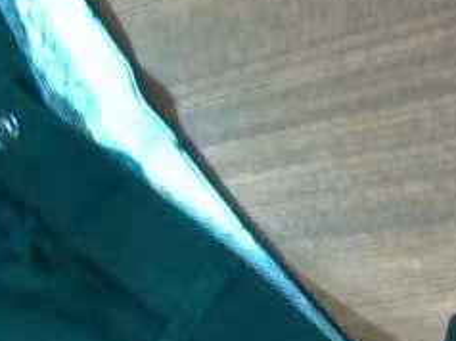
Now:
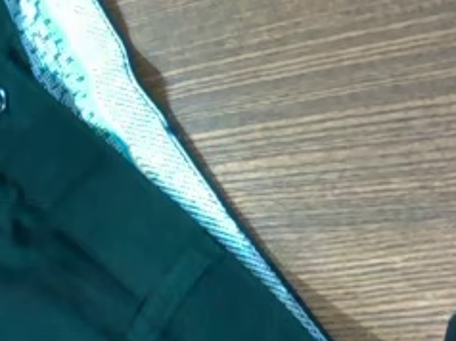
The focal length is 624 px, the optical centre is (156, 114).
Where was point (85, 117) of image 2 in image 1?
[97, 140]
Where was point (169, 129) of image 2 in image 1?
[180, 145]
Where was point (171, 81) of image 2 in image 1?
[179, 97]
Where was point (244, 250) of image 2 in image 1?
[262, 261]
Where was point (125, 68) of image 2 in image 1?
[133, 88]
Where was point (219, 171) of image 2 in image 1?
[231, 184]
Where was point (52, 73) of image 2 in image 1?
[62, 98]
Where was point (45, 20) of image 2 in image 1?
[51, 45]
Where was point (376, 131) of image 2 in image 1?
[386, 134]
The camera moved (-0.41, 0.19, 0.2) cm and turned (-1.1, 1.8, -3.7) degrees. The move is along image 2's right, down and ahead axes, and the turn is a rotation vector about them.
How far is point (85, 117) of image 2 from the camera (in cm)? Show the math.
Same point in image 1: (97, 140)
Lens distortion: small
Corrected for the turn = (97, 140) rotated by (1.1, -1.8, 3.7) degrees = (76, 124)
Parallax in x = 76 - 85 = -9 px, too small to triangulate
Depth by eye ~ 26.1 cm
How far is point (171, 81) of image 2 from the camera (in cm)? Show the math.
Same point in image 1: (179, 97)
Lens distortion: small
Corrected for the turn = (179, 97) rotated by (1.1, -1.8, 3.7) degrees = (161, 86)
Parallax in x = 161 - 171 = -10 px
Pixels from centre = 161 - 156 = 5 px
Depth = (focal length * move right - pixels from centre * move ahead) / parallax = (624 * (-0.41) - 5 * 0.2) / (-10) = (-255.84 - 1) / (-10) = -256.84 / (-10) = 25.7 cm
